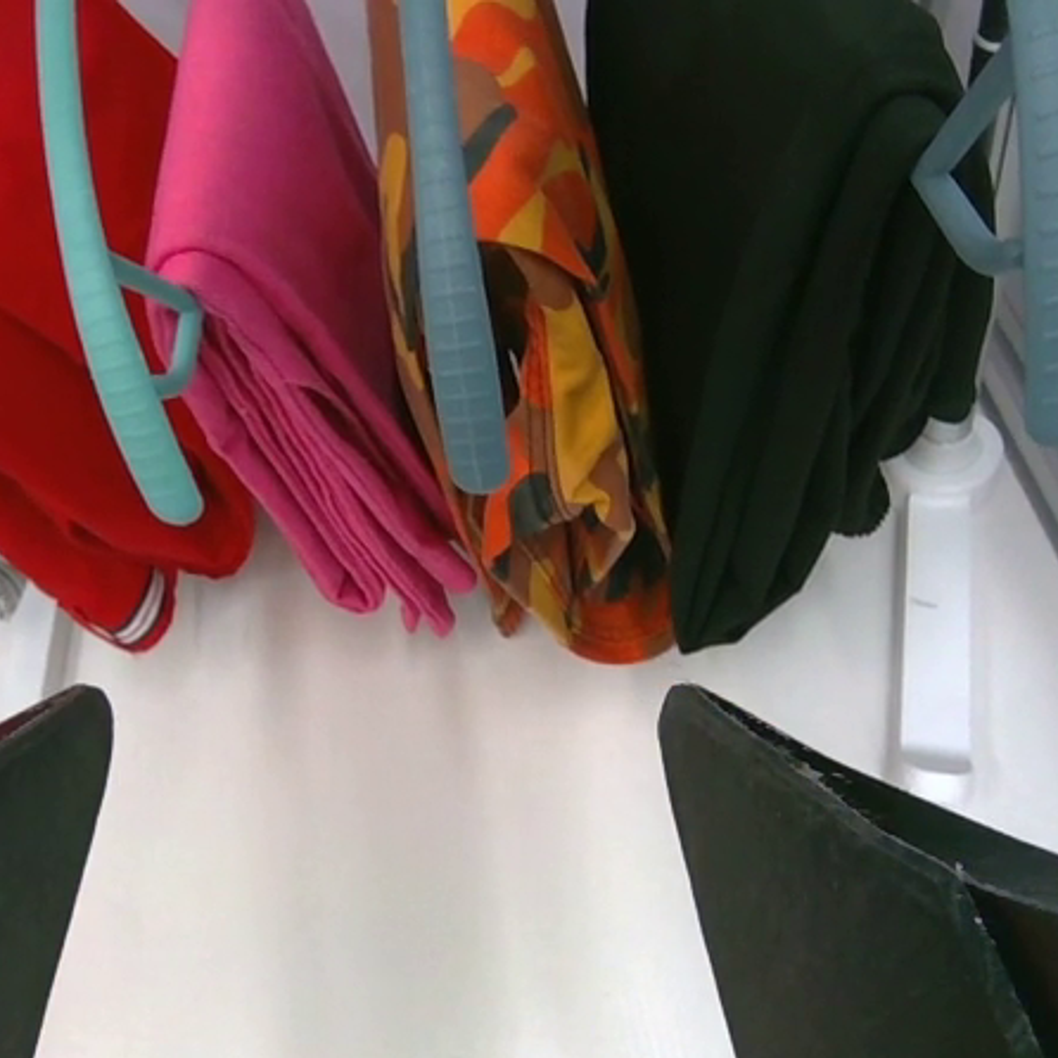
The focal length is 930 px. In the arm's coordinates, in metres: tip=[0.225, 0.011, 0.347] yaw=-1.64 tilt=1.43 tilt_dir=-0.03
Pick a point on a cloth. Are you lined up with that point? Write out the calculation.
Cloth: pixel (814, 319)
Where the gripper would land, going straight down: (600, 991)
Offset right in the picture: about 0.099 m
Offset up in the picture: about 0.125 m
Picture right, in the arm's axes = (cos(yaw), sin(yaw)) = (cos(-1.64), sin(-1.64)) = (-0.069, -0.998)
Picture up, in the arm's axes = (-sin(yaw), cos(yaw)) = (0.998, -0.069)
Move = offset right * picture right + offset up * picture up = 0.099 * (-0.069, -0.998) + 0.125 * (0.998, -0.069) = (0.118, -0.107) m
Goal = tip + move = (0.225, 0.011) + (0.118, -0.107) = (0.343, -0.096) m
Length of the move = sqrt(0.118^2 + (-0.107)^2) = 0.159 m
Lined up (within 0.02 m)? 0.159 >= 0.02, so no
